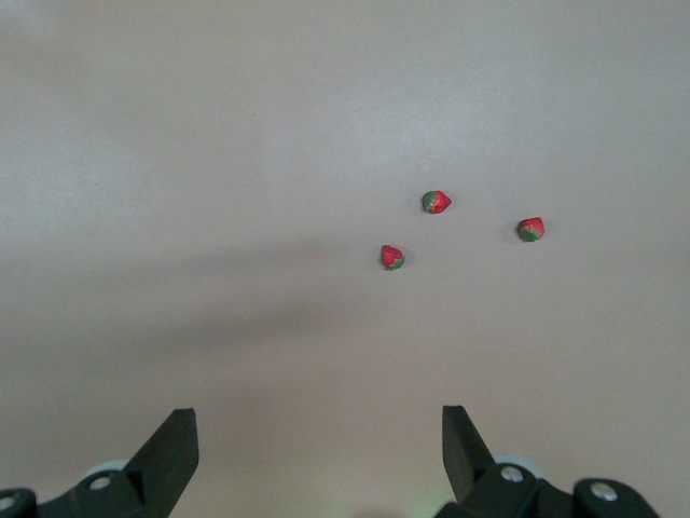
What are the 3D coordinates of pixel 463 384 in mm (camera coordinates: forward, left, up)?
(647, -179, -193)

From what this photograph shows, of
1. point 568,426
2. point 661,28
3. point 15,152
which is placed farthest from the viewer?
point 568,426

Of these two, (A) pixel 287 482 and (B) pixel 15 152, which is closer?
(B) pixel 15 152

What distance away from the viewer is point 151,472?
4.57 inches

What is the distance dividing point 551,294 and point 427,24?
16.46 inches

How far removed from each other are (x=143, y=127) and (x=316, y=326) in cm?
37.3

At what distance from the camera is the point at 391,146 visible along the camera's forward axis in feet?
1.900

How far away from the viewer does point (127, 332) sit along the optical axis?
0.634 meters

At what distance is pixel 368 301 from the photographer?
62.4 centimetres

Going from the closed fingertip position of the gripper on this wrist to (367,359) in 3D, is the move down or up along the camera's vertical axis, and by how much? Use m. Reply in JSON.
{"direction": "down", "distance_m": 0.093}

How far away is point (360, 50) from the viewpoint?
55.4cm

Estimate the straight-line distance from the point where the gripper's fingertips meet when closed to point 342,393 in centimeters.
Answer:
51.1

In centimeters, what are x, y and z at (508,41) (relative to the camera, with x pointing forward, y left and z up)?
(54.9, -21.3, 29.1)

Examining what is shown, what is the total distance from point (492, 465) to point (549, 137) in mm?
567

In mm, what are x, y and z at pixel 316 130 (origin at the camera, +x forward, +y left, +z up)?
(575, 43, 180)

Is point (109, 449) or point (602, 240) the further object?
point (109, 449)

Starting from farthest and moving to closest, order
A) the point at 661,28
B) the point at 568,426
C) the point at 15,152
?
the point at 568,426 > the point at 15,152 > the point at 661,28

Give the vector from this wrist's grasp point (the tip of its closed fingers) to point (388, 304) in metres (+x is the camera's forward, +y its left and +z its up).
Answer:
(0.461, -0.072, -0.006)

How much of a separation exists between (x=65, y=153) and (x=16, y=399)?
39.9 cm

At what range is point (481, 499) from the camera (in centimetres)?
9.5

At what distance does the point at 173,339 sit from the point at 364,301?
0.300m

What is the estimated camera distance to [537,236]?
0.582m

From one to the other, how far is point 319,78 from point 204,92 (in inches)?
6.24

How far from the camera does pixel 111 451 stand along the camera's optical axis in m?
0.676

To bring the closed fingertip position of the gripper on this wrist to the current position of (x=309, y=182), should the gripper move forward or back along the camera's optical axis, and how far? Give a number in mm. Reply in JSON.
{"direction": "forward", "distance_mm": 427}

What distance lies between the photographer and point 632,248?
60.2 cm
